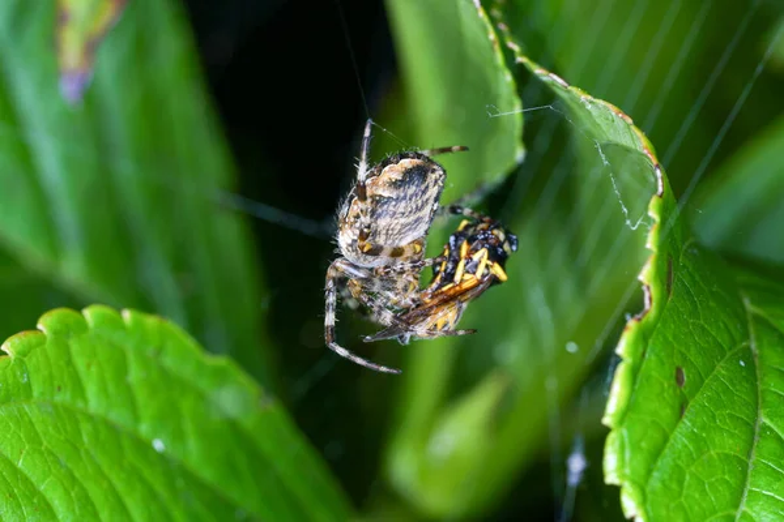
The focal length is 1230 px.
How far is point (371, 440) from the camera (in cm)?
13.4
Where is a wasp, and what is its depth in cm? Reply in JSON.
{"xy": [456, 279], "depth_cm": 9.8}
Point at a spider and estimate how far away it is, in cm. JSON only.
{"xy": [384, 238], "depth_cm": 10.1}
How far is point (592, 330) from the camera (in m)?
0.113
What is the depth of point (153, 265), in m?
0.136
